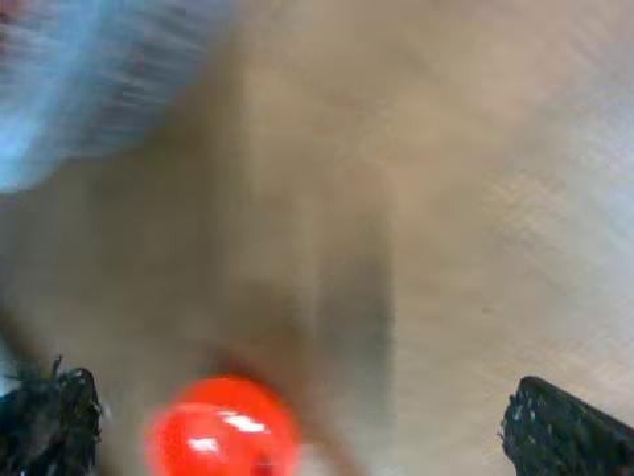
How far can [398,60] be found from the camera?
148 millimetres

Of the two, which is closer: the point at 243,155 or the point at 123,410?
the point at 243,155

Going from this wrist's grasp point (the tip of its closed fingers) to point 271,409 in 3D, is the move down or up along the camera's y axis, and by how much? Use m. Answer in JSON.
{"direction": "down", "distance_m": 0.037}

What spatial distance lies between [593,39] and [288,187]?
0.359ft

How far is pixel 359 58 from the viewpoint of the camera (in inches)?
5.99

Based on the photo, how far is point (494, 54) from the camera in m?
0.14

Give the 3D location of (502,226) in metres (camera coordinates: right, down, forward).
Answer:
(0.062, -0.004, 0.144)

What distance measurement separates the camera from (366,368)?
16.9 cm

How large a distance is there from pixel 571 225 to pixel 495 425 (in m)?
0.07

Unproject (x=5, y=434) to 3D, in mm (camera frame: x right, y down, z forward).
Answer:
(-49, 31, 65)

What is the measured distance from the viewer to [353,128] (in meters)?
0.16

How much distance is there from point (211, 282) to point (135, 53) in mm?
96

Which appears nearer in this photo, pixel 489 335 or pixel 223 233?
pixel 489 335

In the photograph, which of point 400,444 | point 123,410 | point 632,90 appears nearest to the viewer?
point 632,90

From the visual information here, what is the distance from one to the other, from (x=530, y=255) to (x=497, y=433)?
6.6 centimetres

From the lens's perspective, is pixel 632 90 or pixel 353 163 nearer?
pixel 632 90

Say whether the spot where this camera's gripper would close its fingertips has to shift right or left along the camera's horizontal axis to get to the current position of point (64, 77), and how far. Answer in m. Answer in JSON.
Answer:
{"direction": "left", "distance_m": 0.066}

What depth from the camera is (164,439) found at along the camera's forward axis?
0.18 meters

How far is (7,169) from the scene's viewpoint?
12.7cm

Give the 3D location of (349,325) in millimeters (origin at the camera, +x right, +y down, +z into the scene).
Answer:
(13, 34, 169)

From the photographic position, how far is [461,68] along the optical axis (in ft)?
0.46

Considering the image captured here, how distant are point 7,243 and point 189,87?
150 millimetres

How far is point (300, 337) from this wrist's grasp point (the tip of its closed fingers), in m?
0.08

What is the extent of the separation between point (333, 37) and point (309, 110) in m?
0.03

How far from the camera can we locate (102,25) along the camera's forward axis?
0.11m

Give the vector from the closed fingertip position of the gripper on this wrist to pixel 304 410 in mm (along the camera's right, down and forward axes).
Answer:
(-3, 39, 88)

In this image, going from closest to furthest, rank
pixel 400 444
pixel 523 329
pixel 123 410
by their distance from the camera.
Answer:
pixel 523 329, pixel 400 444, pixel 123 410
